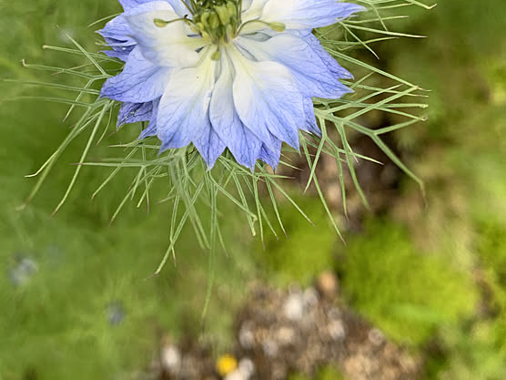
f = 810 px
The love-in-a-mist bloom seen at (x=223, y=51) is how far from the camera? about 0.134 m
